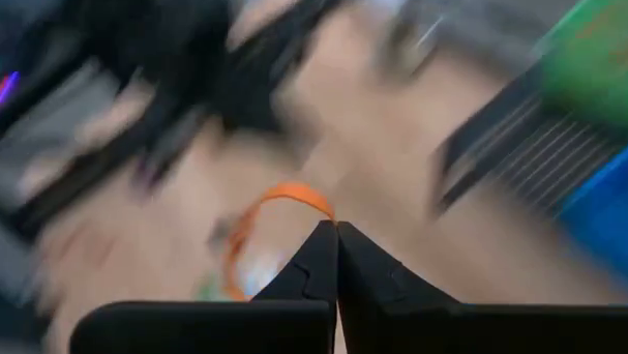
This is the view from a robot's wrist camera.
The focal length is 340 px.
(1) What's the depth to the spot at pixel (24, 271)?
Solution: 510 mm
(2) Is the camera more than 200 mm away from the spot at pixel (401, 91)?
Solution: yes
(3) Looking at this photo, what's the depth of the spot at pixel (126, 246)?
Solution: 506 mm
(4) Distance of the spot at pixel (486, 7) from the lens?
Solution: 557 mm
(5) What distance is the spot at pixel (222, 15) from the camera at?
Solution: 239 mm
